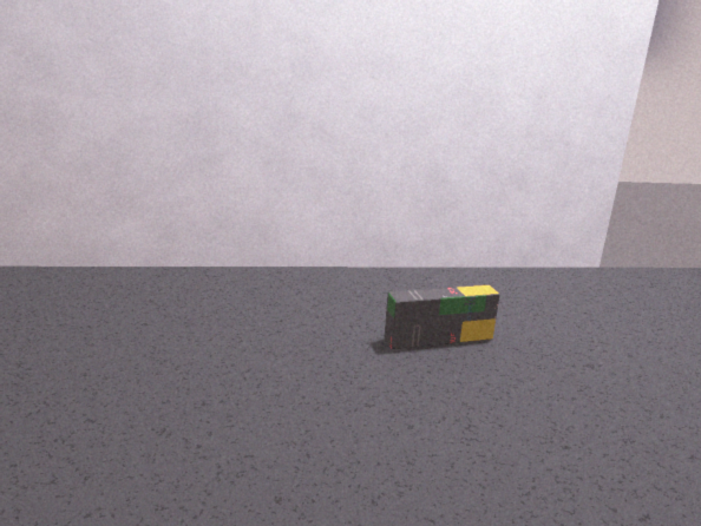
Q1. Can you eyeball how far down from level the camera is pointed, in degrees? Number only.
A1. 21

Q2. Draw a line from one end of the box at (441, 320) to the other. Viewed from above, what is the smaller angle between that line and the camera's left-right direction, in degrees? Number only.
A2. 16

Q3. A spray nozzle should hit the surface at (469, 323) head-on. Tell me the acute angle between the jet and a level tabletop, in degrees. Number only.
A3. 0

